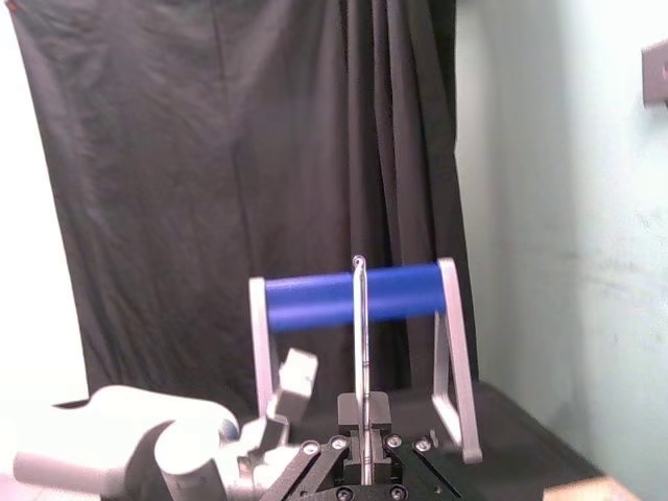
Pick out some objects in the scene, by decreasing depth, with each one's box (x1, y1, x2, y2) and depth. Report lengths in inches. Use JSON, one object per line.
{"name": "black curtain", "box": [9, 0, 477, 414], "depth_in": 50.7}
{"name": "blue roller metal frame", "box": [266, 263, 446, 333], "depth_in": 23.0}

